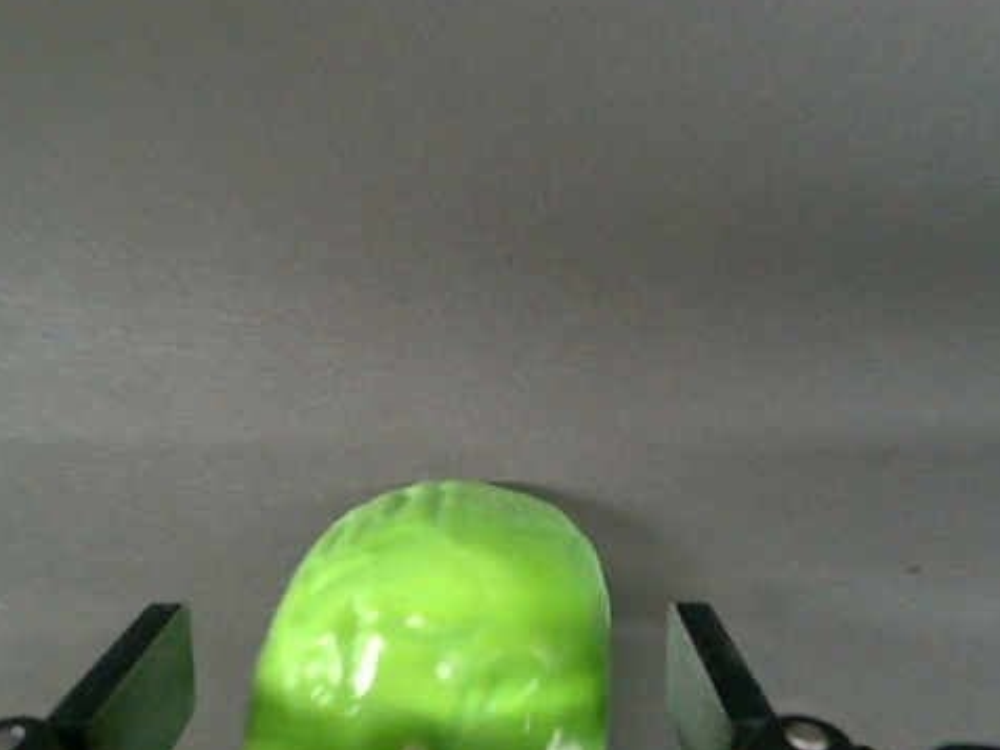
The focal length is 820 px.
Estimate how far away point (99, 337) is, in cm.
19.5
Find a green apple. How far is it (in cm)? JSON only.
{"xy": [427, 711], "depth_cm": 11.8}
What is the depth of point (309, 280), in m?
0.192
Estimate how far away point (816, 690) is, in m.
0.181
